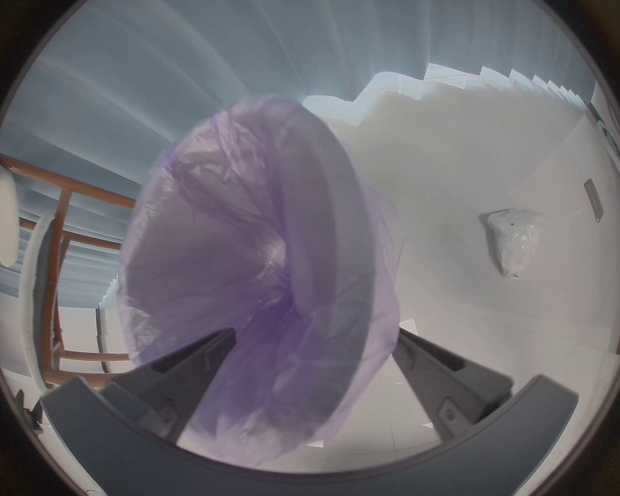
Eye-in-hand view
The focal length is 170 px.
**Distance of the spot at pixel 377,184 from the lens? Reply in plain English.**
Roughly 285 millimeters from the viewpoint.

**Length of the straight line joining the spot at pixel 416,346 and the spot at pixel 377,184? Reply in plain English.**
approx 287 millimeters

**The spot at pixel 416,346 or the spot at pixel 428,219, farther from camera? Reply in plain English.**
The spot at pixel 428,219, by depth.

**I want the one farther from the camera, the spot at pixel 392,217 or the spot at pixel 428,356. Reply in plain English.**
The farther one is the spot at pixel 392,217.

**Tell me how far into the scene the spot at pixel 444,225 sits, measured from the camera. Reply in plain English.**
Somewhere near 230 millimeters.

